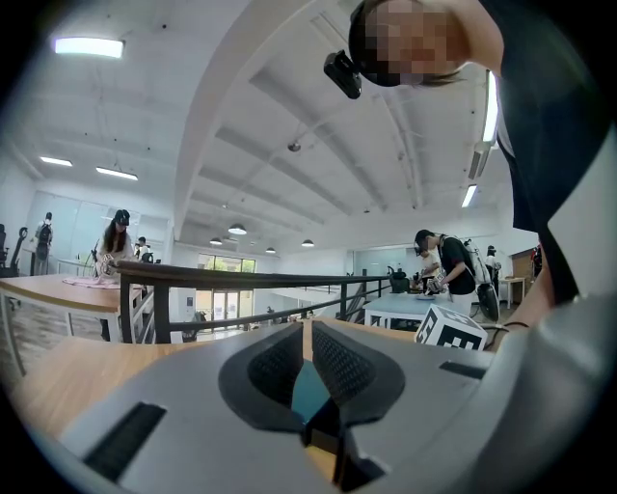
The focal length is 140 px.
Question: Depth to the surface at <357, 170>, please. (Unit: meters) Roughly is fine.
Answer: 3.53 meters

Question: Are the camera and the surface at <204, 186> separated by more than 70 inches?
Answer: yes

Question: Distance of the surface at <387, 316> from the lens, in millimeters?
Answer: 1080 millimeters

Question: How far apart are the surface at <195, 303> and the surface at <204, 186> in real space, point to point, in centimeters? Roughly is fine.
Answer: 587 centimeters

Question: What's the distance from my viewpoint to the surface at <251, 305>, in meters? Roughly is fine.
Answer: 8.00 meters

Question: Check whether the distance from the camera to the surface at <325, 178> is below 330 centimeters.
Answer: no

